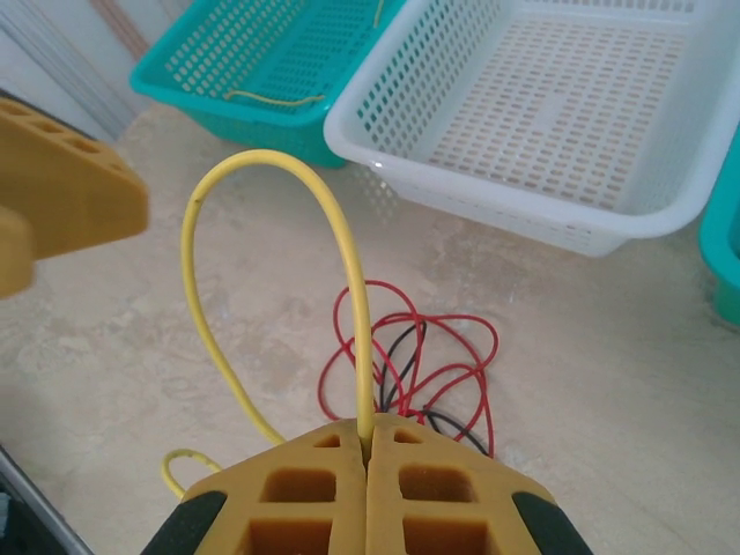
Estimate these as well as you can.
### Please report the distance between the lens and point (658, 185). Answer in mm.
about 324 millimetres

### If I'm looking through this camera, how far away is the white basket at (555, 104) (mm)?
about 433 millimetres

### How far off is point (143, 357) from whoever took this picture (mm)?
about 436 millimetres

### Is point (249, 175) farther from the camera than point (708, 147), or is it the other way around?
point (249, 175)

### Estimate the true distance between the white basket at (555, 104) and point (525, 147). Answer in mm.
about 58 millimetres

### At what distance from the camera does point (500, 102) appear (mm)?
about 454 millimetres

